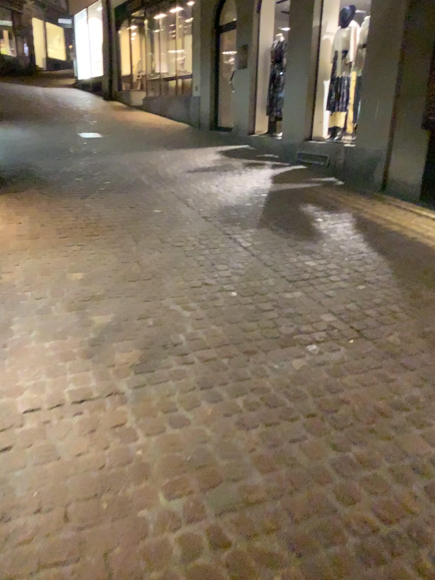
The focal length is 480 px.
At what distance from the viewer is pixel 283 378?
2293 mm

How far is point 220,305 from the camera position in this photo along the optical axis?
294cm

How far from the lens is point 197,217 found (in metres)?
4.61

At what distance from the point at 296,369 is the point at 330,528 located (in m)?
0.91

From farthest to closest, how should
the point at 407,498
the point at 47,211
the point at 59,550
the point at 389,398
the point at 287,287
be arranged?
the point at 47,211, the point at 287,287, the point at 389,398, the point at 407,498, the point at 59,550

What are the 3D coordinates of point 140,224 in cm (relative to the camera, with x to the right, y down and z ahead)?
(-69, -54, 433)

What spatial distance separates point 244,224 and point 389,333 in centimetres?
204

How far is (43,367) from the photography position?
7.38ft

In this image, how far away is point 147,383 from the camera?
86.2 inches

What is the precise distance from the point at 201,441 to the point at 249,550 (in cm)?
49

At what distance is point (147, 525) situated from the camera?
1.51m

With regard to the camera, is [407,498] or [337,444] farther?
[337,444]

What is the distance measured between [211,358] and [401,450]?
961 mm

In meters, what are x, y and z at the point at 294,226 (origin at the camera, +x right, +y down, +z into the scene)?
(0.73, -0.54, 4.51)

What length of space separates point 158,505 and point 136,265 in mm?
2093

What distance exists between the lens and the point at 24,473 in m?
1.66

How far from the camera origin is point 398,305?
10.2 feet

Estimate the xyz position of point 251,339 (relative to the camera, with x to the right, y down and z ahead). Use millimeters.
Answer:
(189, 305, 2602)

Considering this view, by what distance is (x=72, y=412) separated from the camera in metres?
1.97

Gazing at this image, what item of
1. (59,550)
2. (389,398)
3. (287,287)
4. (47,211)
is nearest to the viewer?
(59,550)

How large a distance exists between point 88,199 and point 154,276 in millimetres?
2083

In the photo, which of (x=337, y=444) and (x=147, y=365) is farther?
(x=147, y=365)
